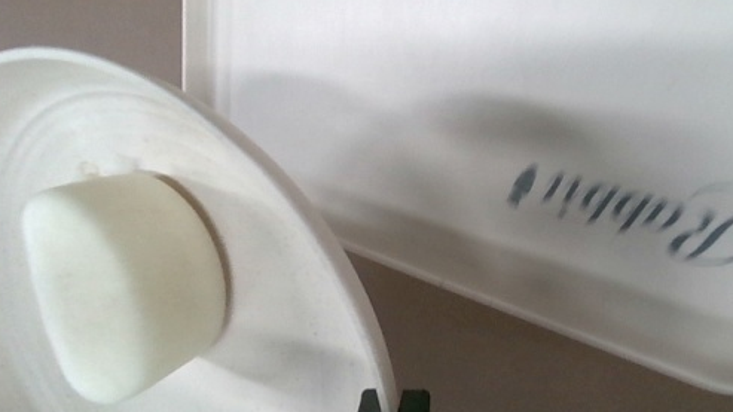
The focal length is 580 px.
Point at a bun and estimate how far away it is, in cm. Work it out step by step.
Pixel: (127, 281)
Edge pixels: (102, 175), (159, 380)
Span in the image = √((159 - 102)² + (380 - 175)²) = 213 px
Actual span ≈ 6.2 cm
Depth = focal length × actual span / span in the image = 580 × 6.2 / 213 = 16.9 cm
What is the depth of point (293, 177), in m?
0.28
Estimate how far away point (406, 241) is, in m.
0.25
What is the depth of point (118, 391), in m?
0.16
